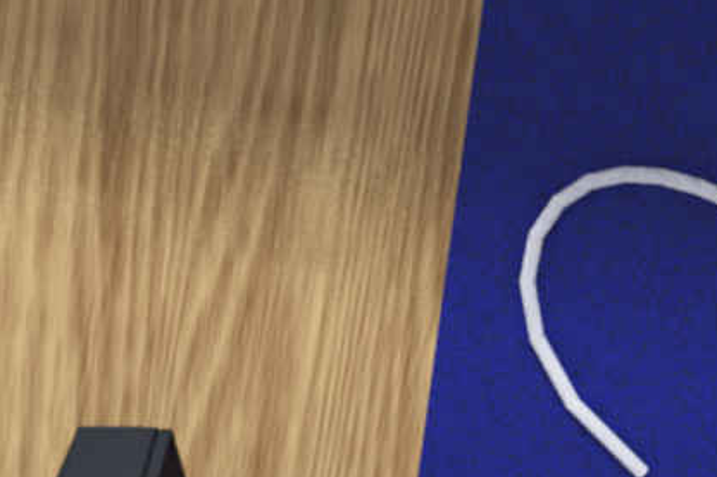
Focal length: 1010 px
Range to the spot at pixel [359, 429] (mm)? 412 mm
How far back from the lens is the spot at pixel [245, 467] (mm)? 422 mm
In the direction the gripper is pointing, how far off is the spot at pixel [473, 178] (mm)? 230 mm
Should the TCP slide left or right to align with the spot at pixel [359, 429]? Left
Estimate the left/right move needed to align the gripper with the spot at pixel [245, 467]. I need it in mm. Left by 93 mm
